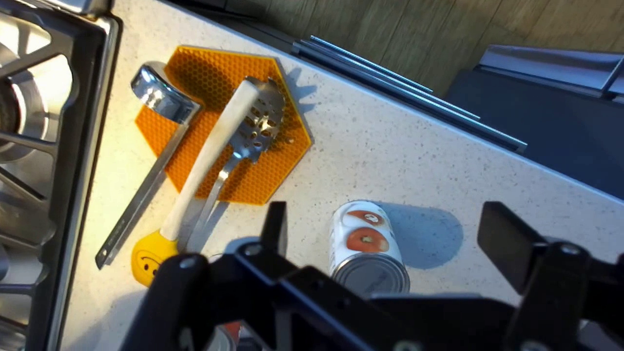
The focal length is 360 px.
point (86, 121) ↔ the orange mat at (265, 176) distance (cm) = 19.4
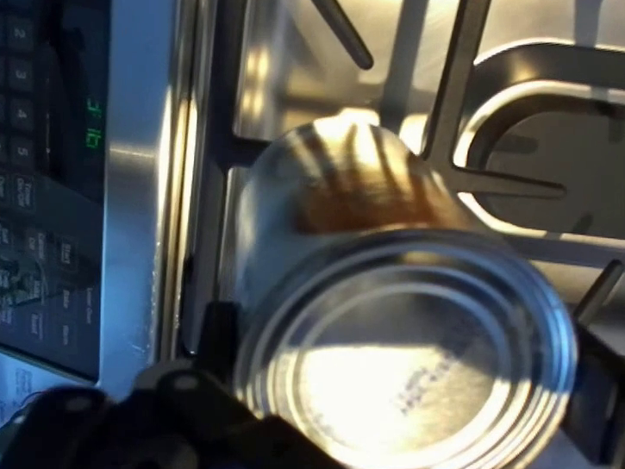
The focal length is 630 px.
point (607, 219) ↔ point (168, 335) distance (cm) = 23.9
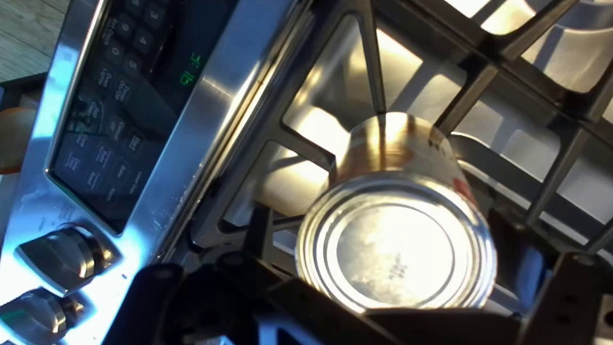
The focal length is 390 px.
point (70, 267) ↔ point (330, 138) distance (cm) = 23.1
